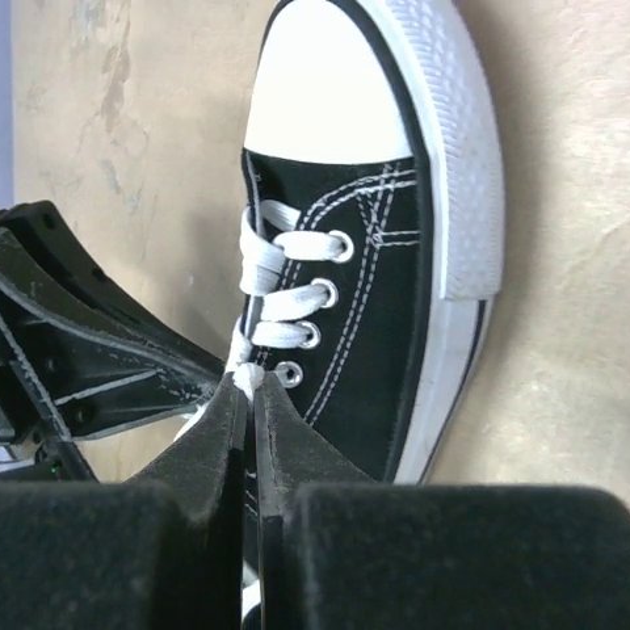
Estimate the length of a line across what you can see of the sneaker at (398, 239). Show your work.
Real size ≈ 7.5 cm
Endpoints: (242, 230), (503, 246)
Size in the image = √((503 - 242)² + (246 - 230)²) = 261 px
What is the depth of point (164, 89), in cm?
31.0
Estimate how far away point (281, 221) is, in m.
0.176
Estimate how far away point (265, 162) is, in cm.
17.7
